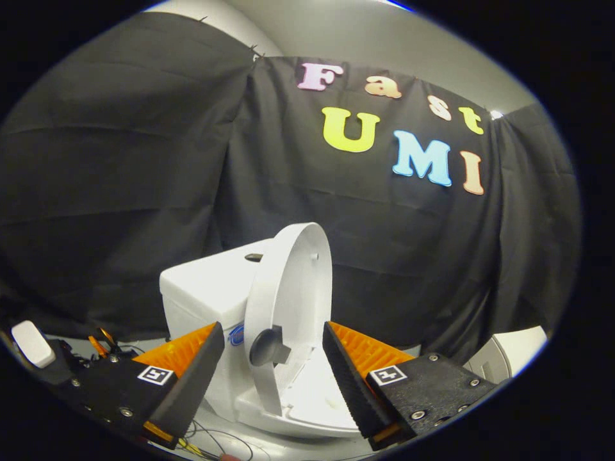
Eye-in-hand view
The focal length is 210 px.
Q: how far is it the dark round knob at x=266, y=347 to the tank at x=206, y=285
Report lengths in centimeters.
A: 13.1 centimeters
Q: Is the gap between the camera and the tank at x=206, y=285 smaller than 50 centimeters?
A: yes
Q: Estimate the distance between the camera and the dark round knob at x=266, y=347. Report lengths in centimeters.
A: 16.7 centimeters
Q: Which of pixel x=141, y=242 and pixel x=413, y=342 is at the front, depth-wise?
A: pixel x=141, y=242
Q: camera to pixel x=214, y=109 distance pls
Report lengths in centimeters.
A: 84.6 centimeters
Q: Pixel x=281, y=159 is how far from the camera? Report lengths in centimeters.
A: 104.1 centimeters
